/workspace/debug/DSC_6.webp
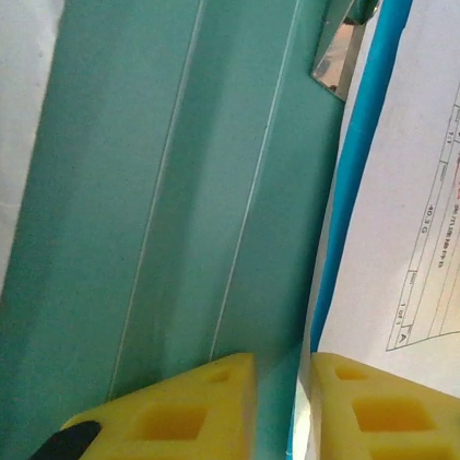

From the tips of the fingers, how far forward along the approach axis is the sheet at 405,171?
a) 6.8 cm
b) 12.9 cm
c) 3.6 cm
c
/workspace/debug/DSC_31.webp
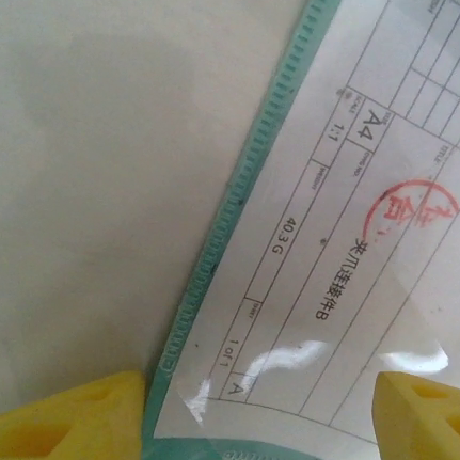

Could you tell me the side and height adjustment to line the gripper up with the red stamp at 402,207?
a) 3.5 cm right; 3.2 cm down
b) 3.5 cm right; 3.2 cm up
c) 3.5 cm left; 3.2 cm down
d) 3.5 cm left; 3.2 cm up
b
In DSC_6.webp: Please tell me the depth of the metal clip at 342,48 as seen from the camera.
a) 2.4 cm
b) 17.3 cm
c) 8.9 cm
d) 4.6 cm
c
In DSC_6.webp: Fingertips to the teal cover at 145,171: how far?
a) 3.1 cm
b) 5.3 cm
b
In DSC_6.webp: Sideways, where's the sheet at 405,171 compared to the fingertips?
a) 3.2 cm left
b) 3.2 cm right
b
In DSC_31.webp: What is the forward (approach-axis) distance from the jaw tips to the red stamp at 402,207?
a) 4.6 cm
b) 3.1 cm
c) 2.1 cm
b
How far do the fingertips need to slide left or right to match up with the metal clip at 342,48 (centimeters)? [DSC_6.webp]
1.2 cm right.
